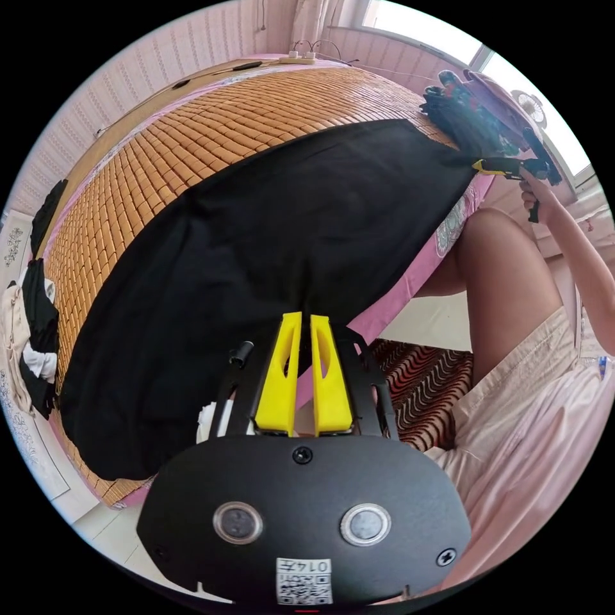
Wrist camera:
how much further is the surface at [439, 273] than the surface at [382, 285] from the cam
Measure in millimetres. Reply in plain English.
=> Depth-wise, the surface at [439, 273] exceeds the surface at [382, 285] by 160 millimeters.
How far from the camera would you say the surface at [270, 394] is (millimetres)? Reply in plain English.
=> The distance between the camera and the surface at [270, 394] comes out to 70 millimeters.
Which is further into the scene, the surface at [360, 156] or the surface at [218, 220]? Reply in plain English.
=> Checking the surface at [360, 156] against the surface at [218, 220], the farther from the camera turns out to be the surface at [360, 156].
